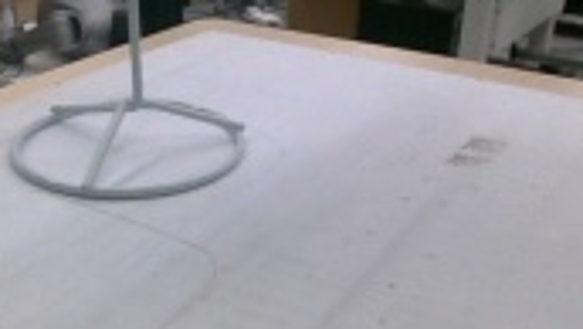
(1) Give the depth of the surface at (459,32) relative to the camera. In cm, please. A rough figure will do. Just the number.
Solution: 226
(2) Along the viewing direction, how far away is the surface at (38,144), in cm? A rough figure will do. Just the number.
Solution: 43
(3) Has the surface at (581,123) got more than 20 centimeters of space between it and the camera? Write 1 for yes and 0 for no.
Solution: 1
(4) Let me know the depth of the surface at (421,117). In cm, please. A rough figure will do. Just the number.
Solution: 50
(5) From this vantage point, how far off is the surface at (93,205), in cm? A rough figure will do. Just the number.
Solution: 37
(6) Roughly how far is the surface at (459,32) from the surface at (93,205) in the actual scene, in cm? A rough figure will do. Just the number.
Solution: 202
